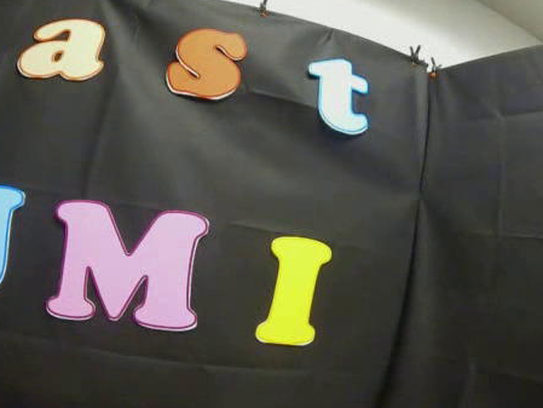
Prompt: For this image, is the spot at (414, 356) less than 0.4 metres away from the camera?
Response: No.

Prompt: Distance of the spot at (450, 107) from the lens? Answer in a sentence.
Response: Looking through the camera, the spot at (450, 107) is about 1.203 metres away.

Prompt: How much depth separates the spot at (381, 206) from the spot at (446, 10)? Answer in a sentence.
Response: With the spot at (381, 206) set to zero depth, the spot at (446, 10) sits at 0.455 metres.

